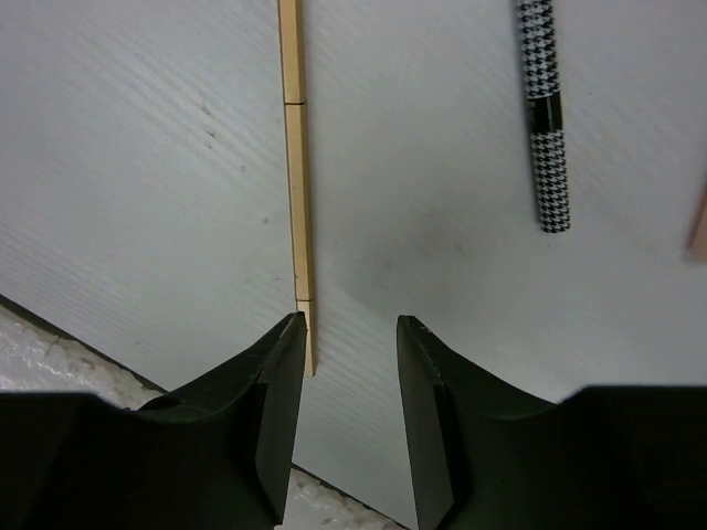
[request] What is the distance between the surface at (x=267, y=318) and the surface at (x=199, y=170), measured point to point? Tell me briefly.
[reply] My estimate is 65mm.
[request] Looking at this photo, what's the depth of the surface at (x=199, y=170)? Tell me briefly.
[reply] Around 152mm.
[request] how far is the surface at (x=22, y=326) from the surface at (x=146, y=296) in real life
Tell me briefly.
[reply] The distance is about 66mm.
[request] What distance separates the surface at (x=182, y=391) from the camera? Tell me briefly.
[reply] I'd say 83mm.
[request] Ranking the surface at (x=146, y=296) and the surface at (x=356, y=55) by distance from the camera, which comes out farther? Tell me briefly.
[reply] My answer is the surface at (x=146, y=296).
[request] does the surface at (x=267, y=318) sit further than 400mm away from the lens
[reply] No.
